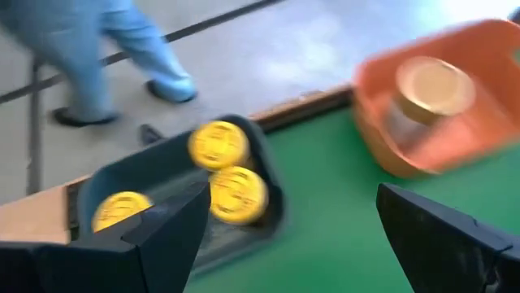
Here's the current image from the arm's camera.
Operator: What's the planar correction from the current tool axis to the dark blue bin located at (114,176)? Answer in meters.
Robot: Go 0.182 m to the left and 0.077 m down.
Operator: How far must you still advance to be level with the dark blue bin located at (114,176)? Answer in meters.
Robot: Approximately 0.176 m.
